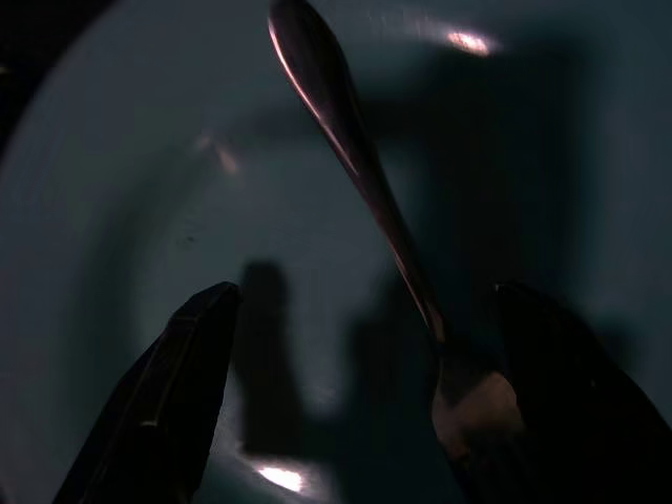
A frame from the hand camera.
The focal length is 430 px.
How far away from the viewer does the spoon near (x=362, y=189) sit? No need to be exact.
106 millimeters, roughly.
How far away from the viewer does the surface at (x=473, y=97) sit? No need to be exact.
125 millimeters, roughly.
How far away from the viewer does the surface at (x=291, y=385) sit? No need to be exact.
123 millimeters, roughly.
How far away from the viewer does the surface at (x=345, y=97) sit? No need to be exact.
106 millimeters, roughly.
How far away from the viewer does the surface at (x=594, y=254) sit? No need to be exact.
114 millimeters, roughly.
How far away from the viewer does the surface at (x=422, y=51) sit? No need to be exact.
123 millimeters, roughly.
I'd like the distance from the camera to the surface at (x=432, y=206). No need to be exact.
Roughly 123 millimeters from the viewpoint.
